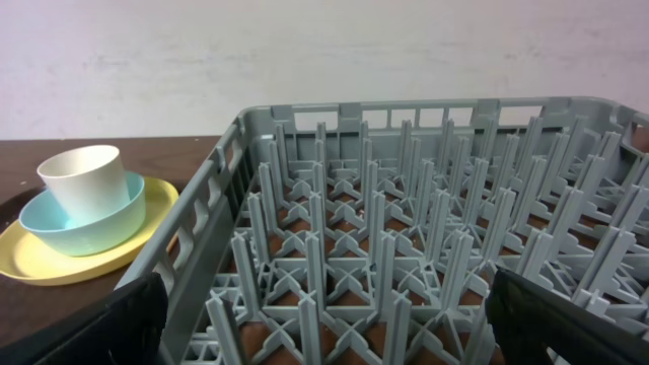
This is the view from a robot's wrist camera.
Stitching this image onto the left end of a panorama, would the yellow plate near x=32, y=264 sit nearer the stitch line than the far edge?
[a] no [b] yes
[a] no
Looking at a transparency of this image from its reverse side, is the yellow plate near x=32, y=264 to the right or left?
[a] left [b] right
[b] right
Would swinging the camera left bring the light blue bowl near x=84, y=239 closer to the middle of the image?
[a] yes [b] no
[a] yes
